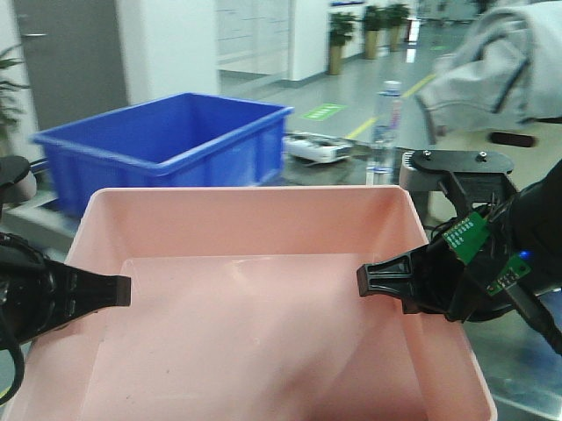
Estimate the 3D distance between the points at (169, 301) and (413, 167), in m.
0.29
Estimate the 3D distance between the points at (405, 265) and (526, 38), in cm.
52.5
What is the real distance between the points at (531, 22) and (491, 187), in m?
0.49
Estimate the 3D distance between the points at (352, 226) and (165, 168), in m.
0.38
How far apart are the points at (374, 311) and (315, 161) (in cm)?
75.6
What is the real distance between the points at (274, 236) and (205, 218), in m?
0.08
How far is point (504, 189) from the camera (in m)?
0.31
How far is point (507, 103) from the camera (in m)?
0.67
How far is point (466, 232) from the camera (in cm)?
26.0
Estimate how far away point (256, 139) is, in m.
0.95
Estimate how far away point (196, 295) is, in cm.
46.2
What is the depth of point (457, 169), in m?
0.32
